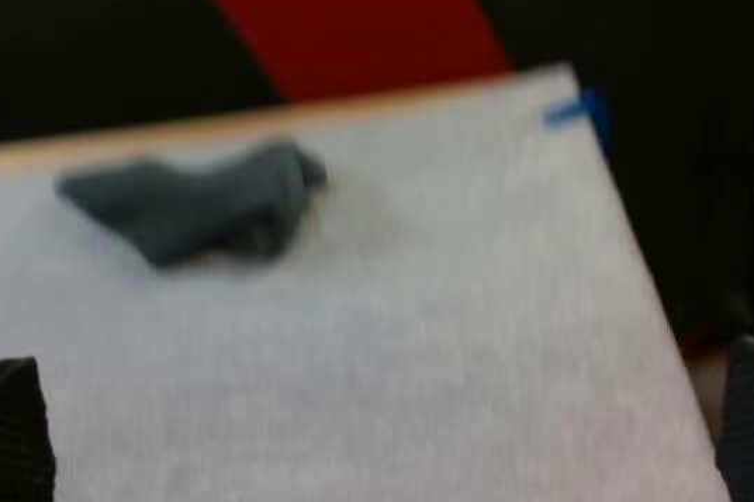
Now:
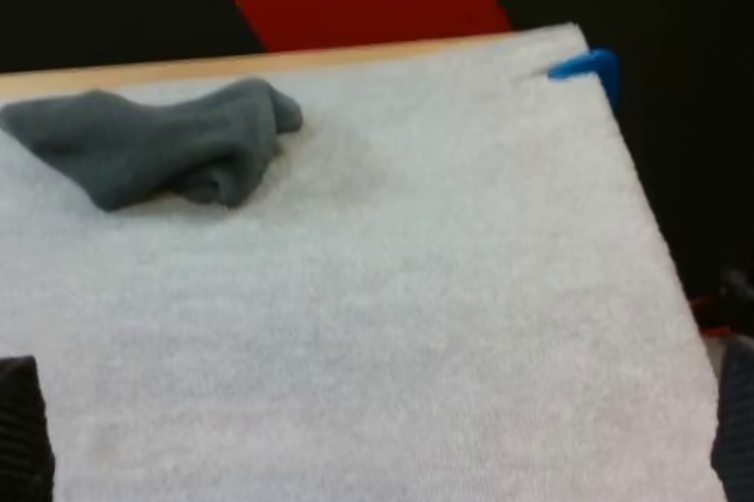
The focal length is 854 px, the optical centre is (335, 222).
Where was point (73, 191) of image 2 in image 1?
[128, 250]
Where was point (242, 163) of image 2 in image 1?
[276, 220]
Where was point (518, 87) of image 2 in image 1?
[518, 135]
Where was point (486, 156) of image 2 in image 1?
[491, 203]
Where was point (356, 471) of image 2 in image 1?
[393, 497]
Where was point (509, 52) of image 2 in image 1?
[509, 100]
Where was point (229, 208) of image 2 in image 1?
[268, 262]
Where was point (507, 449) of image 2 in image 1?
[520, 472]
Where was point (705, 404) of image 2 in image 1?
[688, 425]
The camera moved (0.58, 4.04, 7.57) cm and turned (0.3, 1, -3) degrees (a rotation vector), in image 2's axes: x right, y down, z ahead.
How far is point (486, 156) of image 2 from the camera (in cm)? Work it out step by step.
In image 1: (491, 203)
Lens distortion: small
Without the rotation = (491, 203) rotated by (-0.3, -1, 3) degrees = (476, 215)
Shift in y = 215 − 156 = 59 px
Pixels from centre = 215 − 222 = -7 px
Depth = (focal length × move down − pixels from centre × move ahead) ÷ shift = (854 × 4.04 − (-7) × 7.57) ÷ 59 = (3450.16 − (-52.99)) ÷ 59 = 3503.15 ÷ 59 = 59.4 cm
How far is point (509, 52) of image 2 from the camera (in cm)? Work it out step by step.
In image 1: (509, 100)
Lens distortion: small
Without the rotation = (509, 100) rotated by (-0.3, -1, 3) degrees = (499, 114)
Shift in y = 114 − 52 = 62 px
Pixels from centre = 114 − 222 = -108 px
Depth = (focal length × move down − pixels from centre × move ahead) ÷ shift = (854 × 4.04 − (-108) × 7.57) ÷ 62 = (3450.16 − (-817.56)) ÷ 62 = 4267.72 ÷ 62 = 68.8 cm
